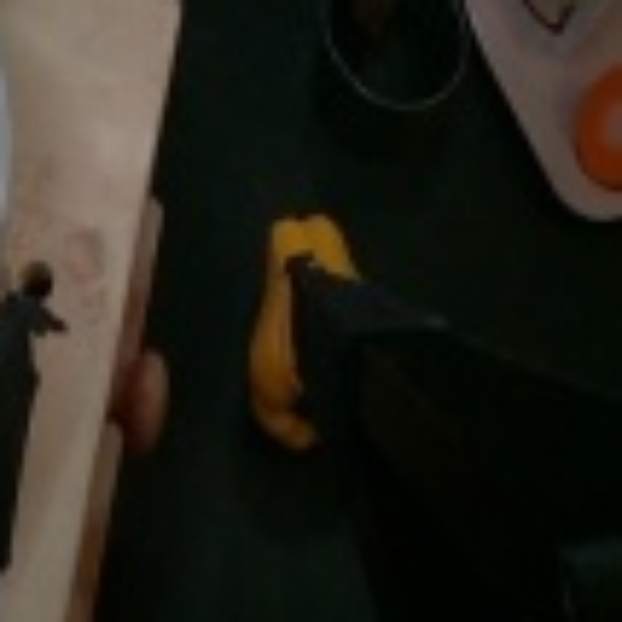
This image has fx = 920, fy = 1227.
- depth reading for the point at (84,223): 0.275 m
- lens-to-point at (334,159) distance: 0.409 m
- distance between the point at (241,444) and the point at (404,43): 0.158 m
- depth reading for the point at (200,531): 0.353 m
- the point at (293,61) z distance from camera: 0.420 m
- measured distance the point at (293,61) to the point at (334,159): 0.042 m
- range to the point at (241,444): 0.366 m
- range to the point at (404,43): 0.421 m
